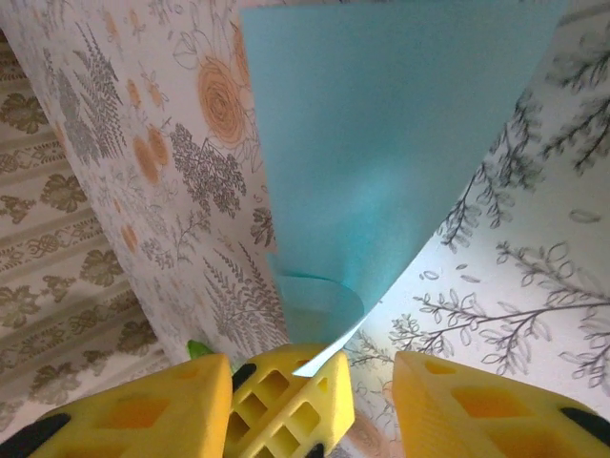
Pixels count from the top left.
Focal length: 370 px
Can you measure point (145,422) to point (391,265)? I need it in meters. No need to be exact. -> 0.09
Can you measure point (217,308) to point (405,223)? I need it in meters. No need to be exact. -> 0.23
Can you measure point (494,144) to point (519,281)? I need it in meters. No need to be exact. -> 0.04
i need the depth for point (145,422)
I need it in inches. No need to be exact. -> 3
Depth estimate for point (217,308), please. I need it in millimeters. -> 314
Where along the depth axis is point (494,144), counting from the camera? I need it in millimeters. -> 94
